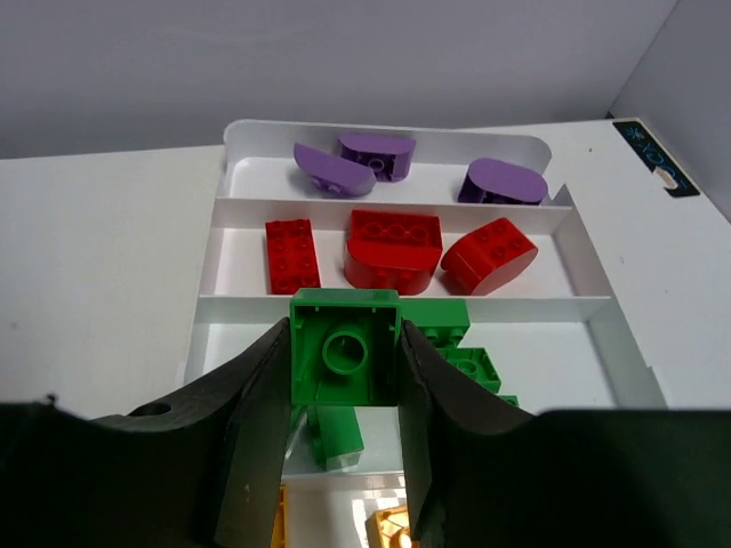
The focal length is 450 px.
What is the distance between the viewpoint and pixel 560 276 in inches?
13.27

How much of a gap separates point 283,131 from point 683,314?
339 mm

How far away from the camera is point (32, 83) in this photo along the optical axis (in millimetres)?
349

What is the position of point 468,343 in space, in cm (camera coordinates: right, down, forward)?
(6.8, 4.1, 29.7)

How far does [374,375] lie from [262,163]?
0.930 ft

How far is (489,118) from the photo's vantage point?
1.576ft

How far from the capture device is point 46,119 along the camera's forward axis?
0.37 m

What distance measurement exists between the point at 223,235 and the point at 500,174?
0.710ft

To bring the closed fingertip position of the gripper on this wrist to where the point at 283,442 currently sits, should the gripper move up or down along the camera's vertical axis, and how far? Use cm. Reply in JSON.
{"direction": "down", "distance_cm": 2.7}

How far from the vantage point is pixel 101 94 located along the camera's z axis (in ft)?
1.20

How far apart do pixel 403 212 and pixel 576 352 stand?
15.3 centimetres

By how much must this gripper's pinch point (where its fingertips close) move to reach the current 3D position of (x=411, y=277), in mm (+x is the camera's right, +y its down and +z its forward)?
(36, -18, 141)

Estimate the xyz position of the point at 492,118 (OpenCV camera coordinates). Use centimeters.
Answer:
(13.7, -17.6, 48.2)

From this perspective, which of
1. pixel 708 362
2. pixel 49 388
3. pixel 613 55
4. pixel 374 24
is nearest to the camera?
pixel 49 388

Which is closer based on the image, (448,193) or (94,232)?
(94,232)

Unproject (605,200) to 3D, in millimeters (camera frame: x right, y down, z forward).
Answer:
(215, -72, 397)

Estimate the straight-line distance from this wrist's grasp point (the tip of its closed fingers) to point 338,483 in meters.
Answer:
0.12

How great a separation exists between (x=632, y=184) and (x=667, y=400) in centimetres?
24.2

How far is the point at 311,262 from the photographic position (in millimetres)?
293

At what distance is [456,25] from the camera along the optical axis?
0.39 metres

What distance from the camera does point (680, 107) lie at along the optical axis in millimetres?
433

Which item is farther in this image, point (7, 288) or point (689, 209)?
point (689, 209)

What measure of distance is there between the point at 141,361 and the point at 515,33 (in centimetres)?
41.2

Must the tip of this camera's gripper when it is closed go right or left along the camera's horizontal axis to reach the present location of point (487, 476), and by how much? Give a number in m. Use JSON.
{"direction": "right", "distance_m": 0.020}

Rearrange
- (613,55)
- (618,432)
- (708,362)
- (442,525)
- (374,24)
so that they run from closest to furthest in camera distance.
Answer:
(618,432) < (442,525) < (708,362) < (374,24) < (613,55)

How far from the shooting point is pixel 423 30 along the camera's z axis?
1.262ft

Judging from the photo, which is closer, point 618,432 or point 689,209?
point 618,432
